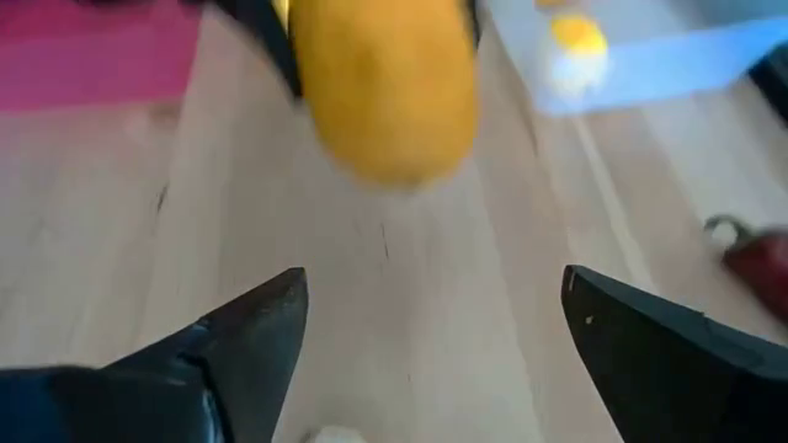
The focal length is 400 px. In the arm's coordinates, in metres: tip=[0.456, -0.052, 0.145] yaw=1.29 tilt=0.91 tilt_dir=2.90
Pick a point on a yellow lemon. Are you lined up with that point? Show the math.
Yellow lemon: at (384, 49)
Where the gripper would land if lowered straight down: (423, 381)
Error right in the image ≈ -0.010 m
Error up in the image ≈ 0.049 m
Image right, in the arm's axes = (cos(yaw), sin(yaw)) = (cos(1.29), sin(1.29)) = (0.277, 0.961)
Image up, in the arm's axes = (-sin(yaw), cos(yaw)) = (-0.961, 0.277)
Move = error right · image right + error up · image up = -0.010 · (0.277, 0.961) + 0.049 · (-0.961, 0.277) = (-0.050, 0.004) m
Target = tip + move = (0.456, -0.052) + (-0.050, 0.004) = (0.406, -0.048) m
Length of the move = √((-0.050)² + 0.004²) = 0.050 m
Lined up (within 0.02 m)? 0.050 ≥ 0.02, so no
